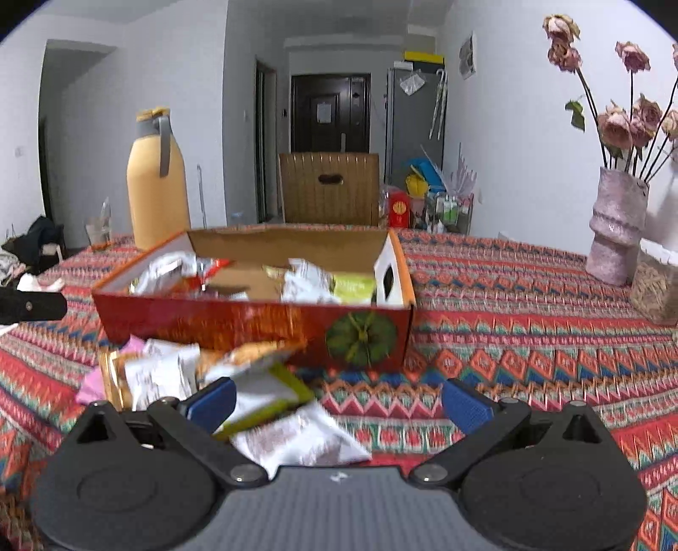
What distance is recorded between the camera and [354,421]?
0.741 feet

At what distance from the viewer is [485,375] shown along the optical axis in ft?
0.882

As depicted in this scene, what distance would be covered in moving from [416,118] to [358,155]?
1944 mm

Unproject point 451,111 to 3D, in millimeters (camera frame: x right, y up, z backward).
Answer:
(988, 1735, -2300)

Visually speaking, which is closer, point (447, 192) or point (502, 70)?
point (502, 70)

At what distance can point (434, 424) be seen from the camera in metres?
0.221

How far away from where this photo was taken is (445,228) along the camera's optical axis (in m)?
2.000

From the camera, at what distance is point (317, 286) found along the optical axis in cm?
32.1

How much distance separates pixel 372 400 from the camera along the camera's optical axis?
9.67 inches

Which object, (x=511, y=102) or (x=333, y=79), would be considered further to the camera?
(x=333, y=79)

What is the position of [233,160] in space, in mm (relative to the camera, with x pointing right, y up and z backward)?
(-1036, 1404, -2706)

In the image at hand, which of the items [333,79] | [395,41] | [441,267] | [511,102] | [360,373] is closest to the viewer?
[360,373]

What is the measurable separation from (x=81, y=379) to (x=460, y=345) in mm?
401

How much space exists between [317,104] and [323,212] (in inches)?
156.56

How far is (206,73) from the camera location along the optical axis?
206.4cm

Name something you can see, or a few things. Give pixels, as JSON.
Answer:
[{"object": "white packet", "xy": [297, 441]}]

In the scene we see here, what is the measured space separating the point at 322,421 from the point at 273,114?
4.240 m

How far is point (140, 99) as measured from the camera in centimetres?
214.9
